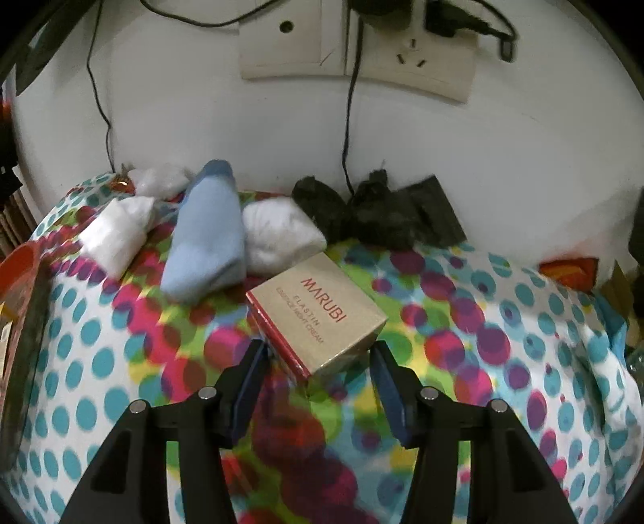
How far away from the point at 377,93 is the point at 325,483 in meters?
0.234

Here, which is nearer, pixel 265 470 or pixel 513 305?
pixel 265 470

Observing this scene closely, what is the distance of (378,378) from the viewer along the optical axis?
102mm

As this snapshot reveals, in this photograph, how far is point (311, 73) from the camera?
0.134 meters

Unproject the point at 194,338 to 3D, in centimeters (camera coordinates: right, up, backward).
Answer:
(-7.5, -3.7, -13.4)

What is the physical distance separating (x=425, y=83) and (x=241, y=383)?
19.7cm

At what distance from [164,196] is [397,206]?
239 mm

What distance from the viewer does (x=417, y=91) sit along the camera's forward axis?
0.123 m

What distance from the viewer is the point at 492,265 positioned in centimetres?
17.8

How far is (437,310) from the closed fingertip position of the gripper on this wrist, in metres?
0.083

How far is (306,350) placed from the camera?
87mm

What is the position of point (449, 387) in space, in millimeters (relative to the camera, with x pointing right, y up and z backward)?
(74, -62, -115)

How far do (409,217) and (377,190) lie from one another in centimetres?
3.4

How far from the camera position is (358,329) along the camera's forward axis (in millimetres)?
94

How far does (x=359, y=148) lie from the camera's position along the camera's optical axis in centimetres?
17.4

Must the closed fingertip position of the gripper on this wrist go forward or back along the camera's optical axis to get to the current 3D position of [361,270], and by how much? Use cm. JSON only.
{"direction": "forward", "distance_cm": 4.2}

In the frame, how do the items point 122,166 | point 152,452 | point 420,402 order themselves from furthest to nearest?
point 122,166 → point 420,402 → point 152,452

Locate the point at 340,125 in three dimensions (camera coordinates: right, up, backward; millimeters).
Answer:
(17, 117, -164)

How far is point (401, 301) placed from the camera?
6.08 inches

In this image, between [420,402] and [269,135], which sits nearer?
[420,402]

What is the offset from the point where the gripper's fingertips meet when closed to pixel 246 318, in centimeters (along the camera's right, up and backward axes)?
(-4.5, 1.2, -1.6)

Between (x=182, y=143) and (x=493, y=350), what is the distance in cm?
34.1

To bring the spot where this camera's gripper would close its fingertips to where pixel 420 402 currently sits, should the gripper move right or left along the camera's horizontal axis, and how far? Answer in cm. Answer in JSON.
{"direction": "right", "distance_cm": 3.4}

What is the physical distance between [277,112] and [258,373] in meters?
0.190

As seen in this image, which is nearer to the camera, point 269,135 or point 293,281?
point 293,281

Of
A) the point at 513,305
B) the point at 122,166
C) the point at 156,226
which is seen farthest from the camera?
the point at 122,166

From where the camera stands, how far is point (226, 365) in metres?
0.125
